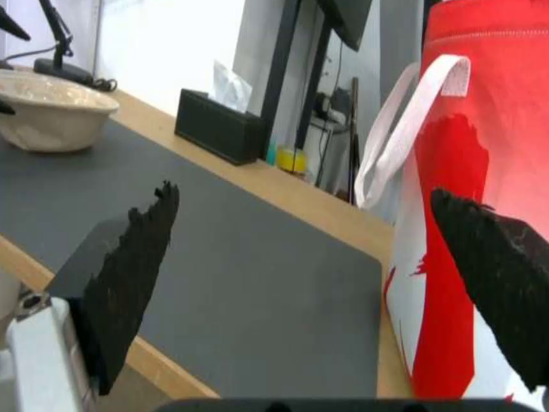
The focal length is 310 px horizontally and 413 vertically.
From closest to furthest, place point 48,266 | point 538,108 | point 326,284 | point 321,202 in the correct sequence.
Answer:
point 538,108, point 48,266, point 326,284, point 321,202

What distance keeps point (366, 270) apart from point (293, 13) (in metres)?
0.72

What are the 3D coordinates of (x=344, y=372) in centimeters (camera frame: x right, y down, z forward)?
(8.1, 14.5, 35.8)

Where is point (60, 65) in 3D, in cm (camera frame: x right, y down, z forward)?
(-63.6, -31.4, 91.5)

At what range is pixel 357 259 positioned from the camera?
0.58 metres

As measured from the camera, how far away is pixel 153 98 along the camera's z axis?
1053mm

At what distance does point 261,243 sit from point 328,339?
6.91 inches

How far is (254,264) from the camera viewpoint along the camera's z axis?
467 mm

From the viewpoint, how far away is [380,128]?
27.9cm

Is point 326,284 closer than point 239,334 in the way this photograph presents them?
No

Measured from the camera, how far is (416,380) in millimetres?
306

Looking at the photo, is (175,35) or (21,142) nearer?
(21,142)

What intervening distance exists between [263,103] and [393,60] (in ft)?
3.57

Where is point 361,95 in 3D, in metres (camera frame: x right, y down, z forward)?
(0.805, -0.763, 2.780)

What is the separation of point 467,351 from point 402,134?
0.14 m

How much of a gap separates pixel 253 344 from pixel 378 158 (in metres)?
0.20

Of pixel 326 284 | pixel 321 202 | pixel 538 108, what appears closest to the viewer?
pixel 538 108

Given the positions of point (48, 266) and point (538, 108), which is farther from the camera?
point (48, 266)

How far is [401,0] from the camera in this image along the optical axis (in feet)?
5.29

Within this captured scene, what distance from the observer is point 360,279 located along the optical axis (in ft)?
1.73

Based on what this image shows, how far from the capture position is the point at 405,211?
0.32 m

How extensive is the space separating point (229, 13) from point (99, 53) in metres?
0.54

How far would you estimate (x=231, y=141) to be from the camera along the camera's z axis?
84.6cm
